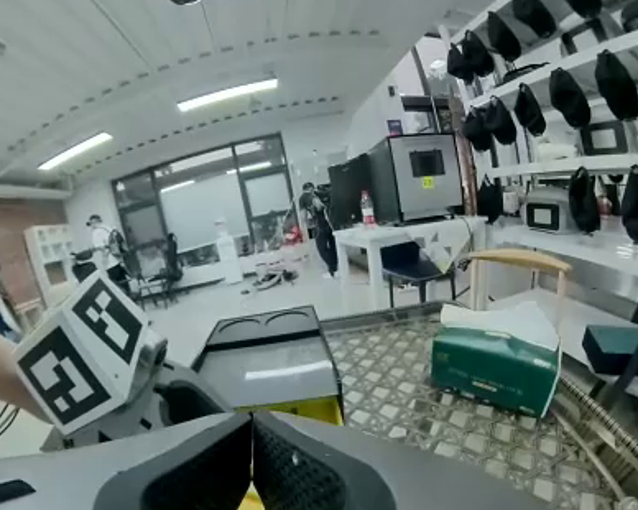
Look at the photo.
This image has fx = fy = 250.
> Which is farther out, the spot at (201, 412) or the spot at (280, 171)?
The spot at (280, 171)
> Which is farther out, the spot at (181, 153) or the spot at (392, 99)?
The spot at (392, 99)
> Which is farther out, the spot at (301, 267) or the spot at (32, 374)?
The spot at (301, 267)
> I'd like the distance from the camera to the spot at (69, 221).
Approximately 3.28 meters
> What's the straight distance from the spot at (32, 374) over to the spot at (181, 153)?
Approximately 4.66 meters
